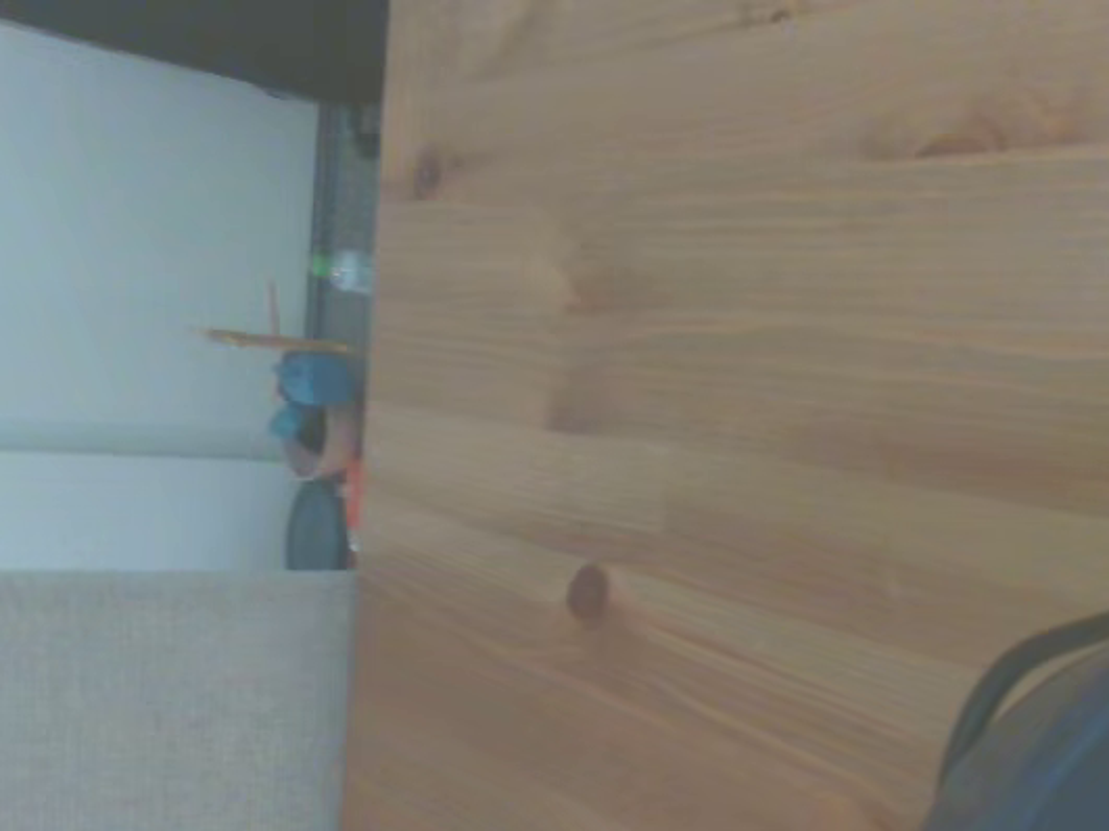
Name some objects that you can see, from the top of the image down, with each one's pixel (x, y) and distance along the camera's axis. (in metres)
plastic bottle: [347, 270]; 1.694 m
blue container: [305, 378]; 1.970 m
dark green round object: [318, 535]; 2.089 m

